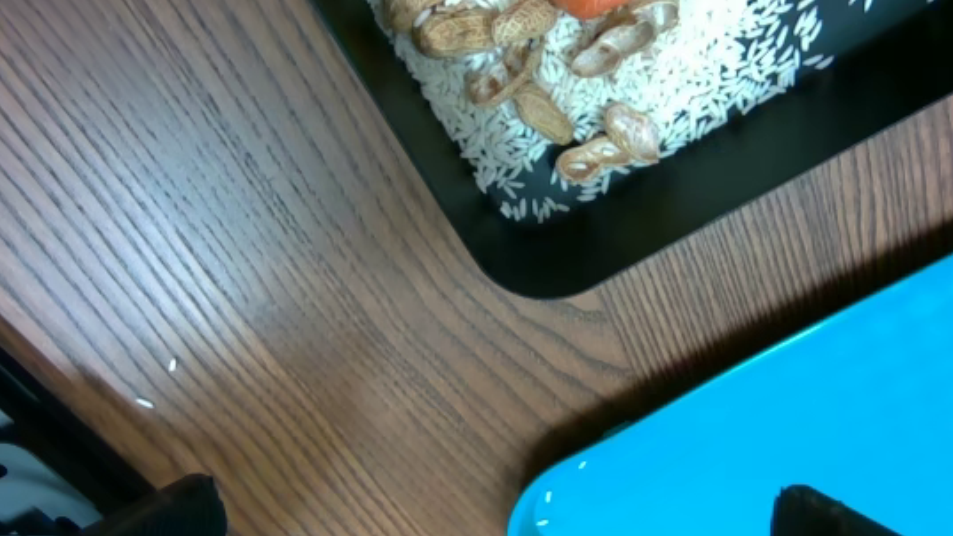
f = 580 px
How far away from the fingertips is the black tray located at 916,50?
Approximately 0.184 m
